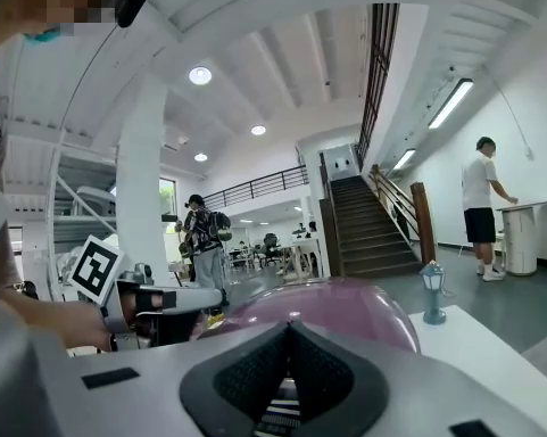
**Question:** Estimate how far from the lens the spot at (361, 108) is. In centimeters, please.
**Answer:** The camera is 573.8 centimeters from the spot at (361, 108).

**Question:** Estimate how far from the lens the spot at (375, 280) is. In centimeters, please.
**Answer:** The camera is 209.8 centimeters from the spot at (375, 280).

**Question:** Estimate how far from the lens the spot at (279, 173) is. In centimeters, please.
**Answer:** The camera is 705.9 centimeters from the spot at (279, 173).

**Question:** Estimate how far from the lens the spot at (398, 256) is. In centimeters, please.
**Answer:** The camera is 224.8 centimeters from the spot at (398, 256).

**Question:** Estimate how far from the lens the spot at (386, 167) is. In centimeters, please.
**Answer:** The camera is 431.4 centimeters from the spot at (386, 167).

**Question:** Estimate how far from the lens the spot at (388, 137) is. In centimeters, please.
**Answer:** The camera is 262.2 centimeters from the spot at (388, 137).

